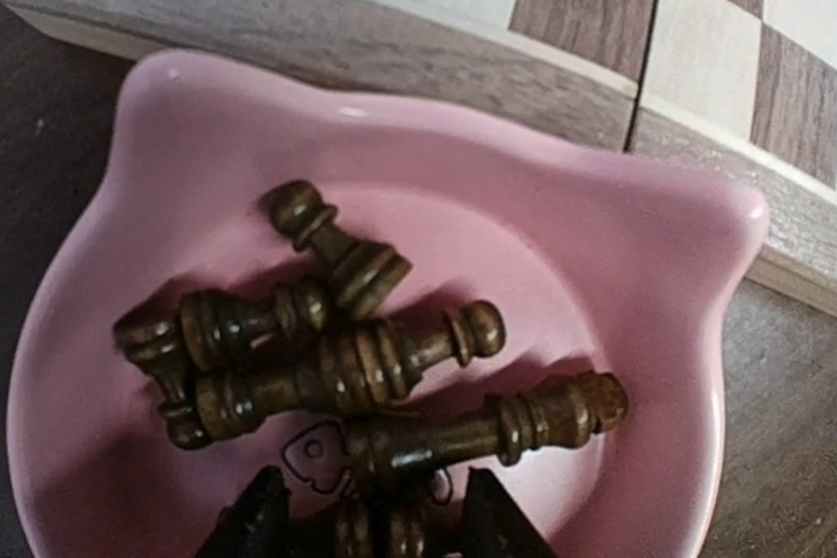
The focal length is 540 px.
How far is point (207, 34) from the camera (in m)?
0.096
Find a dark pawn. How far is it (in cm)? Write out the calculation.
Location: (365, 270)
Endpoints: (271, 195), (386, 294)
Size in pixels = √((386 - 271)² + (294 - 195)²) = 152 px
Real size ≈ 2.8 cm
Depth = focal length × real size / size in pixels = 540 × 2.8 / 152 = 9.9 cm
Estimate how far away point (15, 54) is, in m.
0.122
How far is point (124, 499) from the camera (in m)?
0.095
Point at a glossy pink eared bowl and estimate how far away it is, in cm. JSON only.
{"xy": [612, 257], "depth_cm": 8.7}
